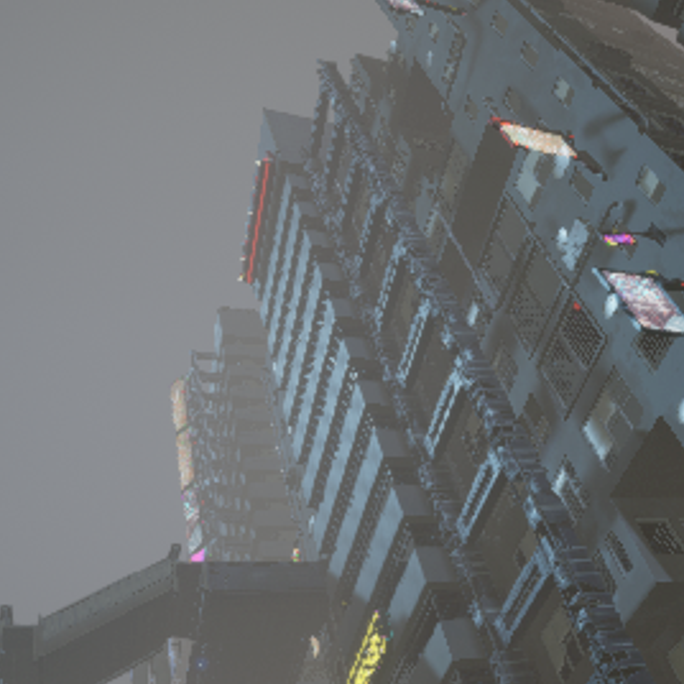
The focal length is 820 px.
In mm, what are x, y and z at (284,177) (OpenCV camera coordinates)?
(-2899, -8712, 49579)

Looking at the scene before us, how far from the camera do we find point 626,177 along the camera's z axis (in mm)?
22395

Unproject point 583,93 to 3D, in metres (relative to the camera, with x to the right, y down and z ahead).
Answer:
(7.16, -7.04, 25.01)

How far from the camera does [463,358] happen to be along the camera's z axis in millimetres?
27108

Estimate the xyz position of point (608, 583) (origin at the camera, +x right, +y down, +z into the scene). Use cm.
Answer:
(734, 662, 2101)

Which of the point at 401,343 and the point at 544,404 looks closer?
the point at 544,404

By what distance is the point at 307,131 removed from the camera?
5366 centimetres

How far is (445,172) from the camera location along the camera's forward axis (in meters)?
34.7

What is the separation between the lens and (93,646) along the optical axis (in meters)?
33.7

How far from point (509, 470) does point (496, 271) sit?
940cm

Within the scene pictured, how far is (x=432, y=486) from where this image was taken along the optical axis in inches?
1114

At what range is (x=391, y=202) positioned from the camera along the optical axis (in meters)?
35.0

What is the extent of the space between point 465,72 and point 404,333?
419 inches

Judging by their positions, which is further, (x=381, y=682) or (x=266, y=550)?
(x=266, y=550)

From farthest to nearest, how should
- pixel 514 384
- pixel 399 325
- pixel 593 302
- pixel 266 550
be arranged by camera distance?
pixel 266 550 > pixel 399 325 > pixel 514 384 > pixel 593 302

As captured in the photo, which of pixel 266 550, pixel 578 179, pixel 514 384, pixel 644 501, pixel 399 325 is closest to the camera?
pixel 644 501

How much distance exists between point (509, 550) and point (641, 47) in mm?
25786

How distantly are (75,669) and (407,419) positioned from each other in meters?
17.6

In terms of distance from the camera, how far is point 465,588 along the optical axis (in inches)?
1018

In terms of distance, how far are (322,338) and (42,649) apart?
17.6 meters

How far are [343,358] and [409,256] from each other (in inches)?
245

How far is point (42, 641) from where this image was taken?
31.2m
